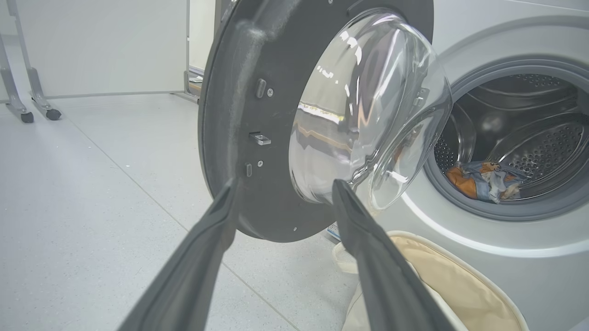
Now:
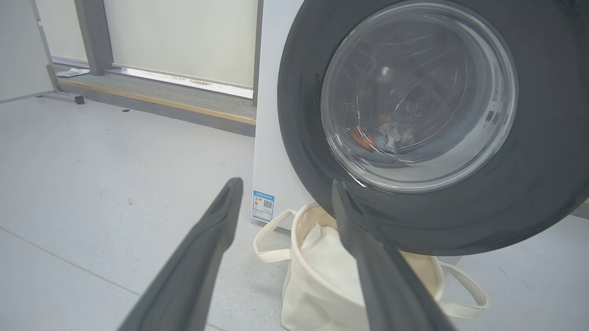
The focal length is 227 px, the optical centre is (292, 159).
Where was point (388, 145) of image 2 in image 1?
[491, 193]
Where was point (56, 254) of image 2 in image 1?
[171, 215]
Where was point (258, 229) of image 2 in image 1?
[330, 242]
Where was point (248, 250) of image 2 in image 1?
[318, 259]
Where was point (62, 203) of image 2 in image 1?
[179, 178]
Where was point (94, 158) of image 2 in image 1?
hidden
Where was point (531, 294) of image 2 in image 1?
out of view
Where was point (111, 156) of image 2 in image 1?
hidden
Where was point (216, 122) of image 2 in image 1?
hidden
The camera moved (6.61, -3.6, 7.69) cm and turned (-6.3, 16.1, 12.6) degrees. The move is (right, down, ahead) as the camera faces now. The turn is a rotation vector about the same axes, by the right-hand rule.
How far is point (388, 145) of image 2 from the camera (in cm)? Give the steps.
Match in image 1: (491, 193)
Lens distortion: too large to triangulate
Estimated depth ≈ 55.5 cm
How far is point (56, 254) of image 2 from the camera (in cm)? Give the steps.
Match in image 1: (171, 215)
Lens distortion: too large to triangulate
Estimated depth ≈ 59.5 cm
